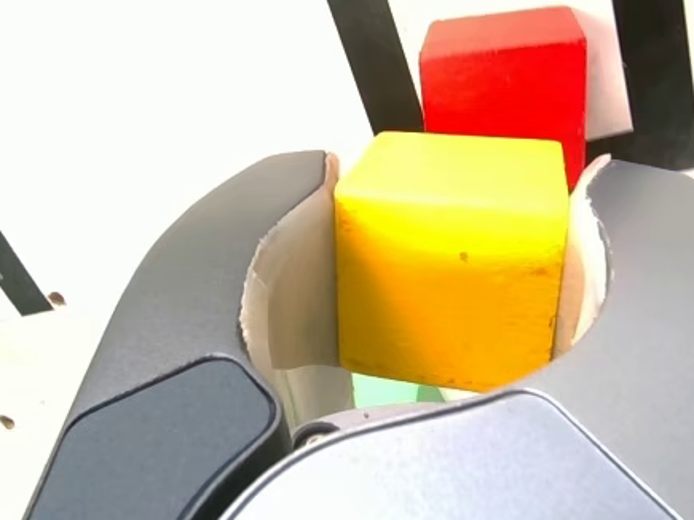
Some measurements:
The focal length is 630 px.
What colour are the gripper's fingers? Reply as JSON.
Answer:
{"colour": "grey"}
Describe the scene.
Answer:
A grey gripper is holding a yellow block between its two padded fingers. A red block sits just behind it, on a bright white surface with black strips. Something pale green is partly visible beneath the yellow block.
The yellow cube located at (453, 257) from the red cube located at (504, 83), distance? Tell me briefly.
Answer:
Around 68 mm.
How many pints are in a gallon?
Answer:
8 pints
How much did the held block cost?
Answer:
Can't tell from the photo.
